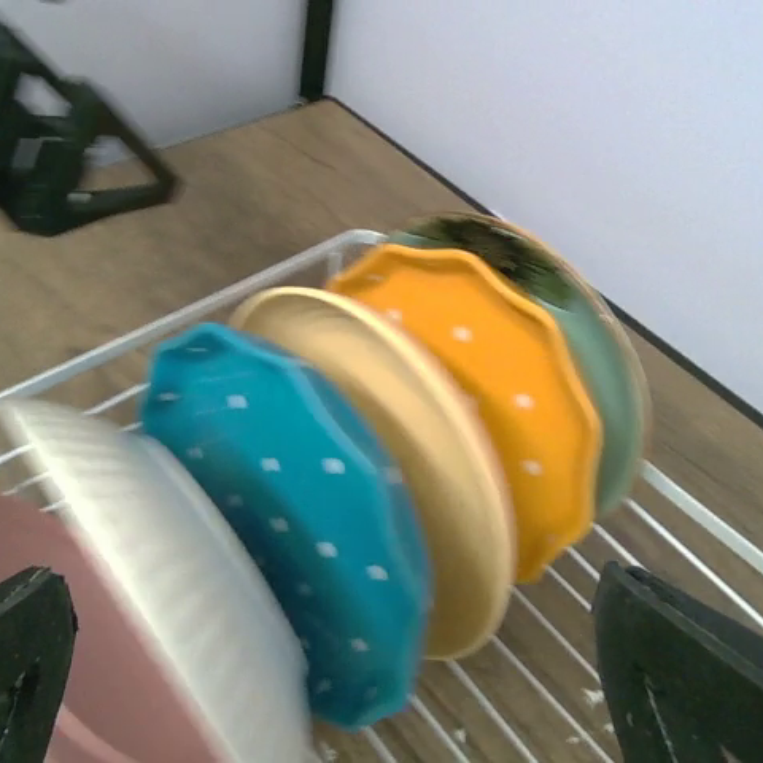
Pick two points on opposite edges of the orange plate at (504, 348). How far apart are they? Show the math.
Actual size ≈ 16.1 cm
Edges: (404, 246), (587, 529)
Apparent size = sqrt((587 - 404)^2 + (529 - 246)^2) = 337 px
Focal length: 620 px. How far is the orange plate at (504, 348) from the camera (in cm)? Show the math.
Distance from the camera = focal length * actual size / apparent size = 620 * 16.1 / 337 = 29.6 cm
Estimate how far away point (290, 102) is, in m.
0.813
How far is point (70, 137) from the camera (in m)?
0.250
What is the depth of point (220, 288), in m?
0.534
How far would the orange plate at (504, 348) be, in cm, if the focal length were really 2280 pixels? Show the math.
Distance from the camera = focal length * actual size / apparent size = 2280 * 16.1 / 337 = 108.9 cm
